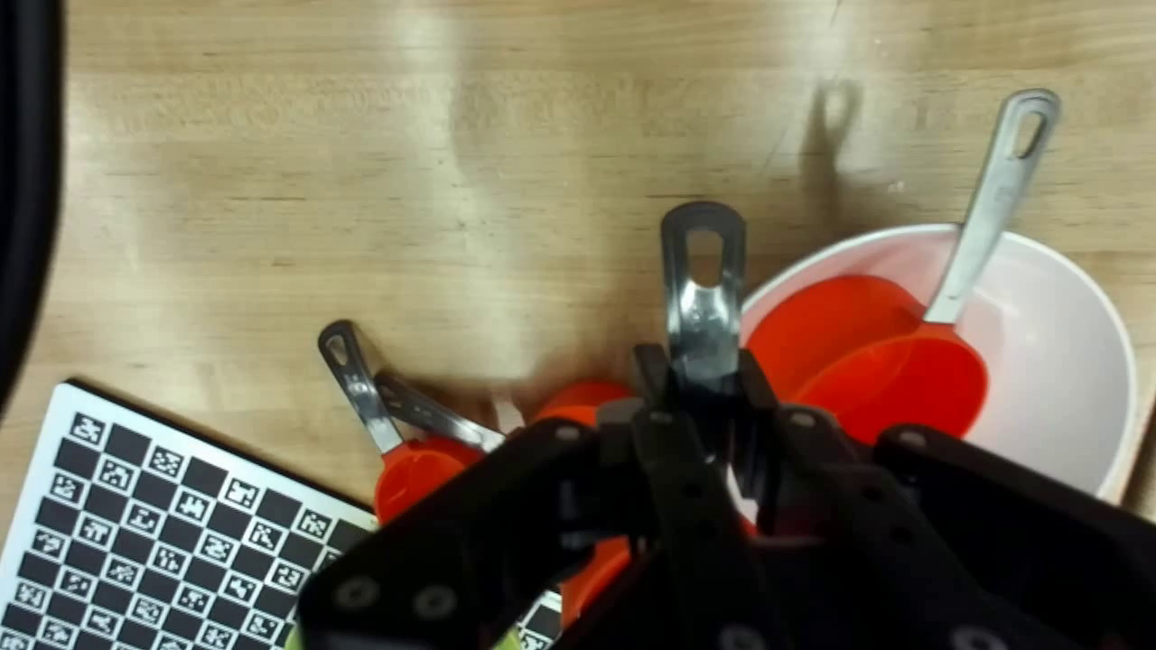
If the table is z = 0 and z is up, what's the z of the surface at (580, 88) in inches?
Approx. 0.0 inches
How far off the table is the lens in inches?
Approx. 11.6 inches
